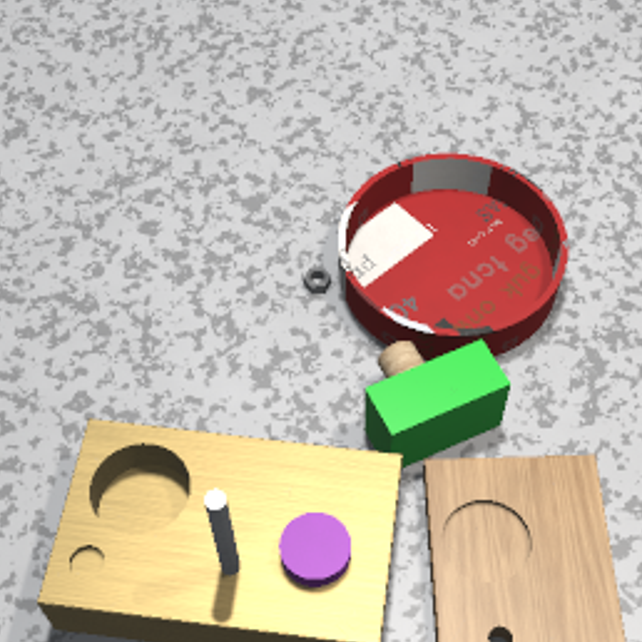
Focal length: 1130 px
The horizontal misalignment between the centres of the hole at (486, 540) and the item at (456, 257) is 16.5 centimetres.
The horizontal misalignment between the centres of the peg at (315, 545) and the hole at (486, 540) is 8.0 centimetres.
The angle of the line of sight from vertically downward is 34 deg.
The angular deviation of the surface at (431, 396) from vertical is 90 deg.
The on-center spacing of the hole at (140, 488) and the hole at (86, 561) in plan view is 4.1 centimetres.
